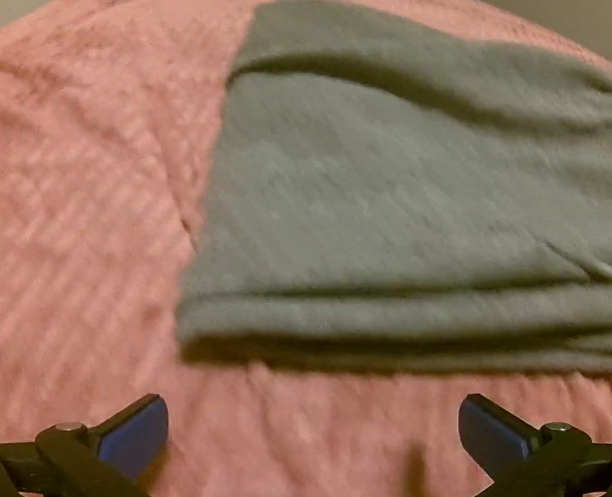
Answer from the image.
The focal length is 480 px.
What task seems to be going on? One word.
Folding
Which is closest to the camera between the surface at [303, 483] and the surface at [84, 268]?
the surface at [303, 483]
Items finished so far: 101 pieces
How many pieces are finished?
So far, 101 pieces are finished.
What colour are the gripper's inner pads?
Dark blue
At what distance from the camera does the point at [437, 195] appear?
about 21.6 cm
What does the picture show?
A folded grey-green cloth lies on a pink textured blanket, with two gripper fingers at the bottom of the view.
